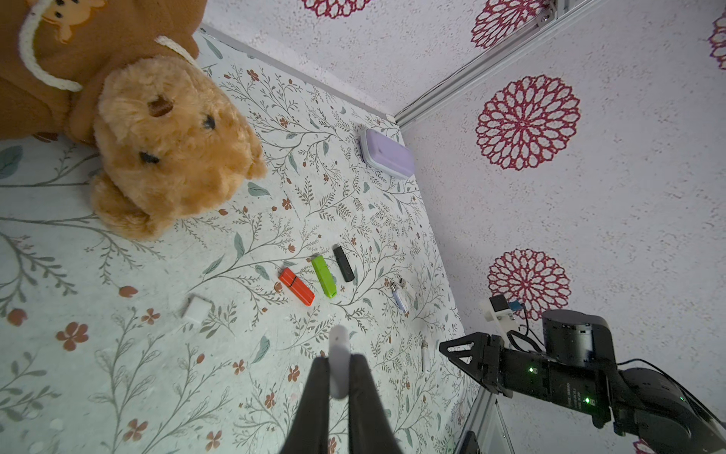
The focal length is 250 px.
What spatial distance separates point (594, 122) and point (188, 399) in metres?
0.84

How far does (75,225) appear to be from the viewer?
0.19m

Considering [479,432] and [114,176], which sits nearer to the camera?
[114,176]

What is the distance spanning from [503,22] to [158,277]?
768 millimetres

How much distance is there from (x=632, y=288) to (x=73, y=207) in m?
0.90

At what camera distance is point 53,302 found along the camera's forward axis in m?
0.18

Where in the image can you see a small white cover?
(337, 346)

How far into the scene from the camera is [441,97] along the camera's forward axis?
0.71 m

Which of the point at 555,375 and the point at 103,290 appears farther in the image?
the point at 555,375

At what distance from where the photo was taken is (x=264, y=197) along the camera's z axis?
0.33 metres

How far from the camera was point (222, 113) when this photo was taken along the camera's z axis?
20.6 centimetres

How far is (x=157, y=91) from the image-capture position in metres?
0.17

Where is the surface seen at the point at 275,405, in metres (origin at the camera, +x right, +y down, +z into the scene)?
(-0.072, 0.173, 0.261)

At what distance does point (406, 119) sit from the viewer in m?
0.77

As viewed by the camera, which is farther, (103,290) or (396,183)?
(396,183)

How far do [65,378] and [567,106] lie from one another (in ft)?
2.92

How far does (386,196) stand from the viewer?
0.55 meters

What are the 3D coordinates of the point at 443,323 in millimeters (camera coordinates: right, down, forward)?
(226, 212, 583)
